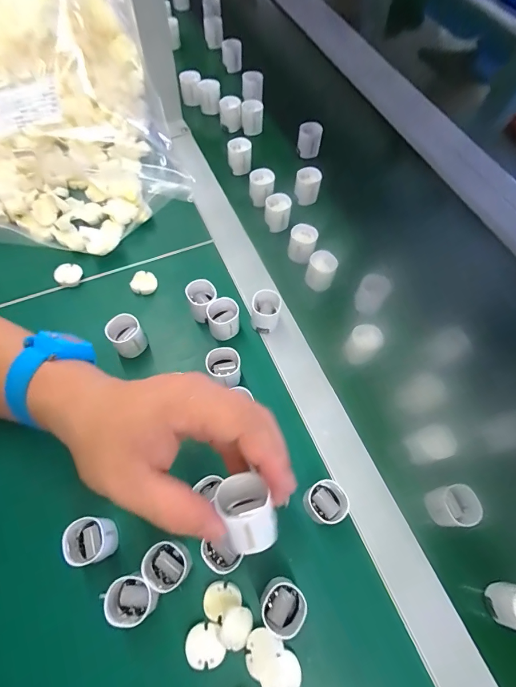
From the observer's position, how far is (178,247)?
1.404ft

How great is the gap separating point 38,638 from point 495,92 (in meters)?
1.19

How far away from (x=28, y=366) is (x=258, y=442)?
158mm

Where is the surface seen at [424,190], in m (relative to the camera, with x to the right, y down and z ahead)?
(0.386, -0.355, 0.841)

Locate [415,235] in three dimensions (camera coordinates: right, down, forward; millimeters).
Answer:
(381, -261, 877)

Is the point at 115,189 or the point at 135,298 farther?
the point at 115,189

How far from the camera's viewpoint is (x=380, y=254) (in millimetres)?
920

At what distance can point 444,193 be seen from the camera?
817 millimetres

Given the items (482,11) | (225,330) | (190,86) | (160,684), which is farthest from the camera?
(482,11)

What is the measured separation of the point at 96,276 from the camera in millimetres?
402

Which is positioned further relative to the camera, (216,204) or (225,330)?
(216,204)

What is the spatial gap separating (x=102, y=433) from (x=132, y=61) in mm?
505

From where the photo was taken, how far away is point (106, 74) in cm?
46.7

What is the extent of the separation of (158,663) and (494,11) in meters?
1.23

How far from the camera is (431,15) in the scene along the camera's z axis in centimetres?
93.5

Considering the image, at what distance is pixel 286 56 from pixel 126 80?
2.808 ft

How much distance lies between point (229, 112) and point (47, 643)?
24.28 inches

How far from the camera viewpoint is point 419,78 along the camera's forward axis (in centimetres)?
109.1

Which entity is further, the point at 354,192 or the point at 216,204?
the point at 354,192

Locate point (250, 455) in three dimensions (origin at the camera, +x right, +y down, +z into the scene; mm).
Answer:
(-4, 56, 181)

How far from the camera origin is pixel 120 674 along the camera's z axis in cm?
25.9

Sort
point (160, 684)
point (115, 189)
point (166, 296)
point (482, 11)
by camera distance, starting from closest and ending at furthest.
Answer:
point (160, 684)
point (166, 296)
point (115, 189)
point (482, 11)

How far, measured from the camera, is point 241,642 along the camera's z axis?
25.5cm
